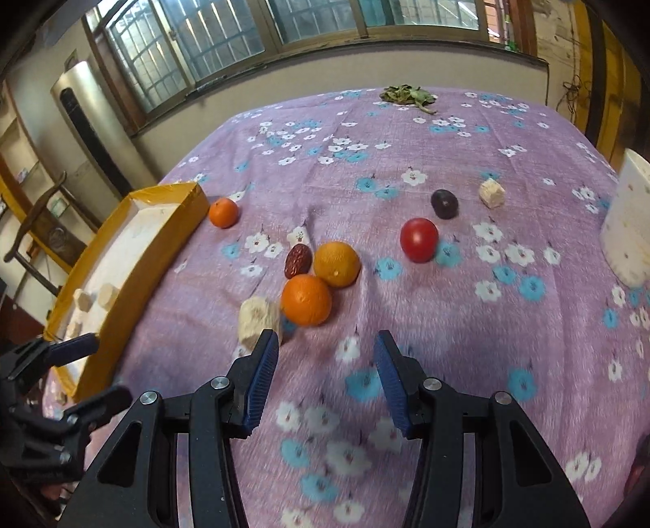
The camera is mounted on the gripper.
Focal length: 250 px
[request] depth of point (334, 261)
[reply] 6.5 inches.
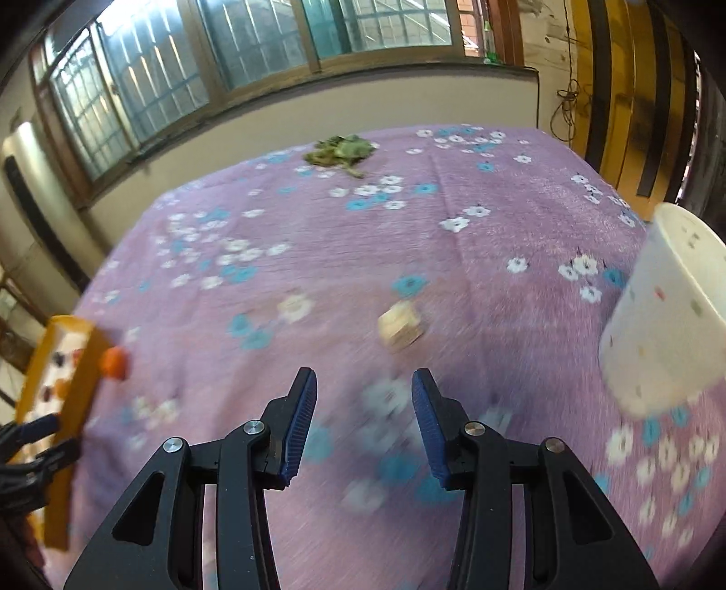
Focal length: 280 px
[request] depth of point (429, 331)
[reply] 7.0 inches.
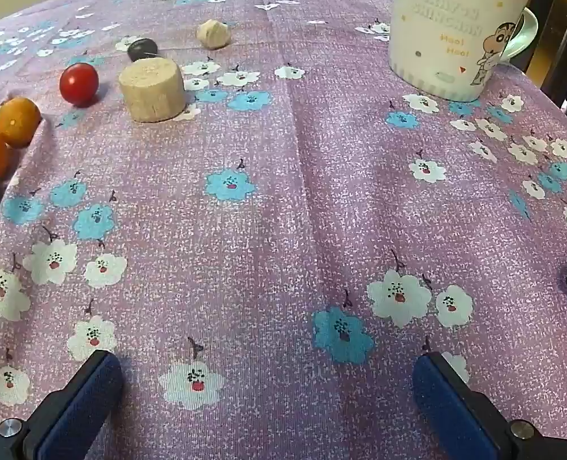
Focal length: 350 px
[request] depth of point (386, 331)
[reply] 4.6 inches.
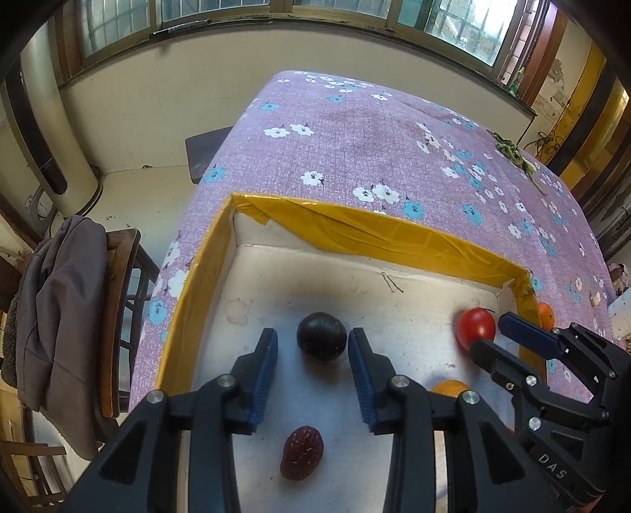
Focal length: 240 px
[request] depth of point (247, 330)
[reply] 5.0 inches.
